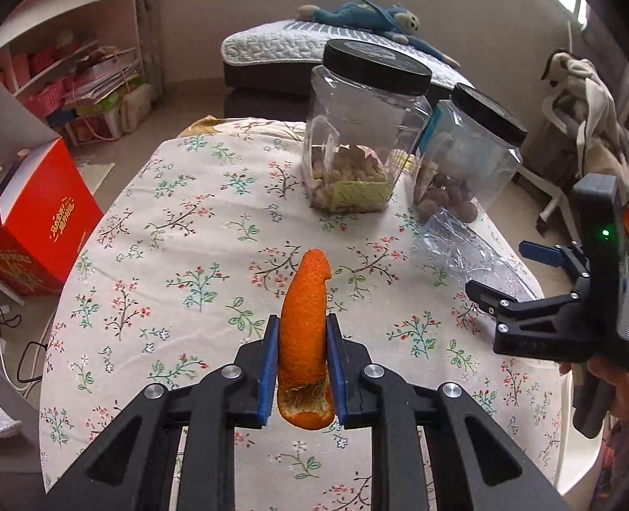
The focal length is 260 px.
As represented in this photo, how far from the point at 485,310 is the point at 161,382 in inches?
10.13

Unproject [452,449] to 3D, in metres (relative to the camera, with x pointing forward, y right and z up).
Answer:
(0.044, 0.036, -0.049)

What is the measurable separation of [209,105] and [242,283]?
100.1 centimetres

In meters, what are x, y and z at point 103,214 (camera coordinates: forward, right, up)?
(0.513, -0.570, 0.117)

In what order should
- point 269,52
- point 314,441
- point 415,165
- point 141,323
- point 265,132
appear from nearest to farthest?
point 314,441 → point 141,323 → point 415,165 → point 265,132 → point 269,52

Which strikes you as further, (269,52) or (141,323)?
(269,52)

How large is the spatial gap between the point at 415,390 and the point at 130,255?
0.26 meters

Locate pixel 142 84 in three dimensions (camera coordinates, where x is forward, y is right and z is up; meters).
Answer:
(0.694, -0.688, 0.709)

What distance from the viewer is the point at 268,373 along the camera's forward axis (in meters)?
0.08

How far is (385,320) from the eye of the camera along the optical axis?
21.1cm

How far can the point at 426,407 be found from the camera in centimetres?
6.5

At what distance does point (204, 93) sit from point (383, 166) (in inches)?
43.27

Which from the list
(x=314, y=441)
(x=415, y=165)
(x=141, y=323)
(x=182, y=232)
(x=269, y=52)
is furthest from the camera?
(x=269, y=52)

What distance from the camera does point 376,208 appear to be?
270mm

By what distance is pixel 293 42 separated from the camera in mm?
359

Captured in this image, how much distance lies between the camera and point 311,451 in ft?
0.48

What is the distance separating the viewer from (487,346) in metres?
0.21

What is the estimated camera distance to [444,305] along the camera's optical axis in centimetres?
22.7

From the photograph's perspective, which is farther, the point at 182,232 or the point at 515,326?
the point at 182,232

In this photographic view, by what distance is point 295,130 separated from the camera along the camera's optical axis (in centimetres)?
31.6

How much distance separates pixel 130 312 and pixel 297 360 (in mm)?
173

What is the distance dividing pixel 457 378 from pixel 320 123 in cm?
25.5

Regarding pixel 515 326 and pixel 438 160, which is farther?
pixel 438 160
